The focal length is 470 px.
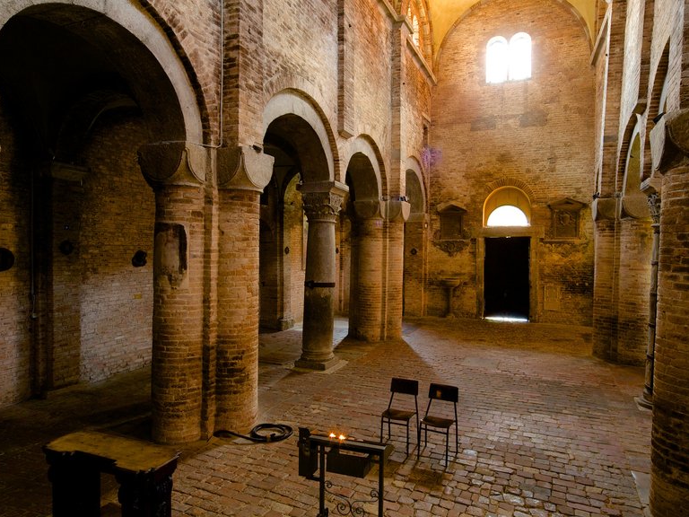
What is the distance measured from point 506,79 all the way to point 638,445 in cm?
1274

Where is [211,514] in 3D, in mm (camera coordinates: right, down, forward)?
(-1204, 2321, 4309)

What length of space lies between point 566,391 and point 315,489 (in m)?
5.19

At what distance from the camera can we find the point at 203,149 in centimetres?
564

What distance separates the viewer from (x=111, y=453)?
3.42m

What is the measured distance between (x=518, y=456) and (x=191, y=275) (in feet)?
14.4

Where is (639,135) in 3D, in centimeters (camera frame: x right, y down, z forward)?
(534, -223, 841)

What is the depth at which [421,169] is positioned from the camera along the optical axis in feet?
50.6

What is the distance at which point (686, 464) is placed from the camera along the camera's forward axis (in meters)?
3.89

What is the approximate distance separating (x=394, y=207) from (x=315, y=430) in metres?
6.73

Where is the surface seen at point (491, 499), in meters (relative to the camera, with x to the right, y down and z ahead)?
(1.43, 2.34, 4.55)

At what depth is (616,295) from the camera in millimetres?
9795

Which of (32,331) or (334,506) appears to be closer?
(334,506)

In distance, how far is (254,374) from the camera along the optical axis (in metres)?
6.30

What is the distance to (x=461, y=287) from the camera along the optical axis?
16029 mm

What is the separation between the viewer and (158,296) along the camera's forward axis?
562cm

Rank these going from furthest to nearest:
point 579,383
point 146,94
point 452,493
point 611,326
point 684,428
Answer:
1. point 611,326
2. point 579,383
3. point 146,94
4. point 452,493
5. point 684,428

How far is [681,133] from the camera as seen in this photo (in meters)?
3.84

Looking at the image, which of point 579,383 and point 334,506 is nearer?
point 334,506

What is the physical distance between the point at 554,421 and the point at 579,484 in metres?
1.83

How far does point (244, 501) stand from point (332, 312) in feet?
16.9

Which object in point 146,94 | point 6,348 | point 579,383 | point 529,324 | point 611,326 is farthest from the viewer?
point 529,324
